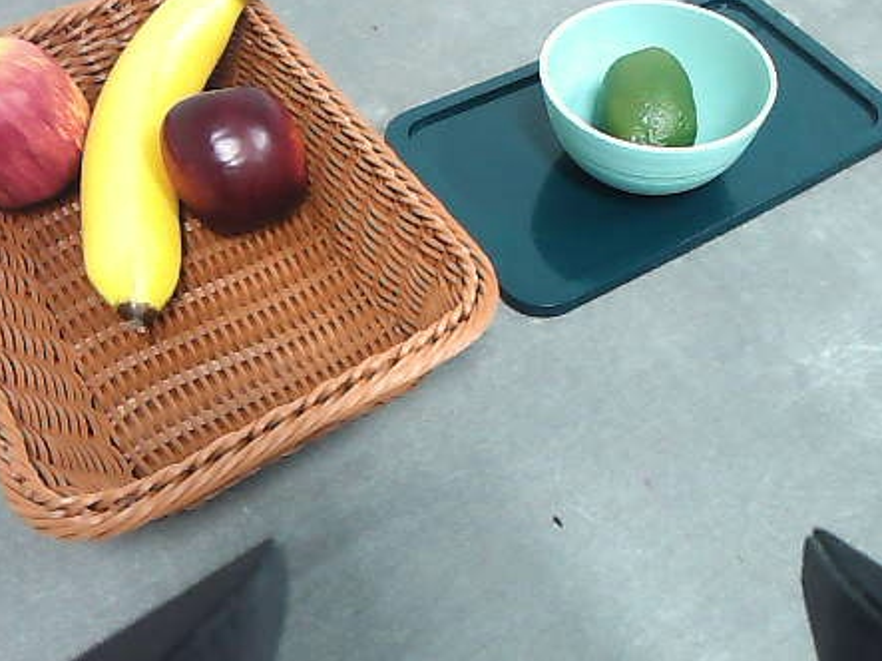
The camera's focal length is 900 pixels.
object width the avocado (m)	0.049
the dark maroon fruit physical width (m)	0.061
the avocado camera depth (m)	0.461
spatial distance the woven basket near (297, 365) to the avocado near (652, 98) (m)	0.220
